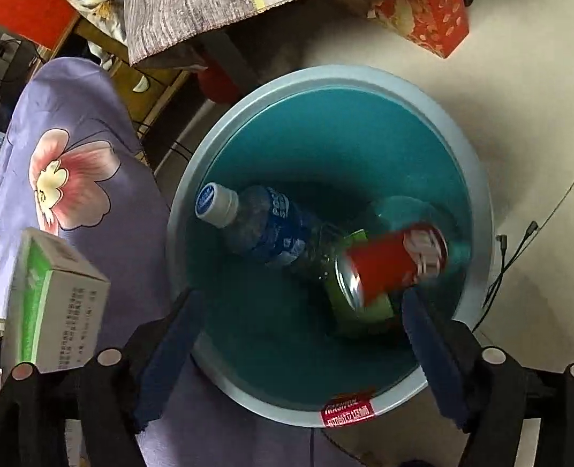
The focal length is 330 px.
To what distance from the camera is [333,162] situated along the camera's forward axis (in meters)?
0.28

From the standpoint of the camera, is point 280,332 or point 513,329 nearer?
point 280,332

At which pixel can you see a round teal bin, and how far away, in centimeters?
[478, 183], 14.6 centimeters

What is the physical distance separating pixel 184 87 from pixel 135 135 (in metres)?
0.63

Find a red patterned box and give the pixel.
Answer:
[431, 5]

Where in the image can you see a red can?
(393, 264)

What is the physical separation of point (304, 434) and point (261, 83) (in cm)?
60.0

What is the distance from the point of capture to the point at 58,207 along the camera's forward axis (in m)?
0.23

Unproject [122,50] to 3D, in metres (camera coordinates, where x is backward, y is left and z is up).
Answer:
(-0.615, 0.394, 0.418)

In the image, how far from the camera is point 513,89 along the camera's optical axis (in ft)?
1.62

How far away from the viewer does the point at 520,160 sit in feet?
1.58

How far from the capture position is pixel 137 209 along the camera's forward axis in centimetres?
26.6

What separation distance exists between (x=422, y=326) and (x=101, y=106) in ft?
1.36

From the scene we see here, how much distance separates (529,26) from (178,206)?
78.4cm

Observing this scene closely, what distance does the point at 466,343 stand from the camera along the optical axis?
78mm

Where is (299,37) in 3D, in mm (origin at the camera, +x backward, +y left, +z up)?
(-804, -30, 543)

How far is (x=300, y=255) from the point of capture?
287 mm

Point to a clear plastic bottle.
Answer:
(265, 225)

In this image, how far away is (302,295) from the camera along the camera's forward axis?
1.041ft

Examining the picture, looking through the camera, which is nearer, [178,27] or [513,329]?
[178,27]

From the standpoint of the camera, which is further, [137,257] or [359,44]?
[359,44]
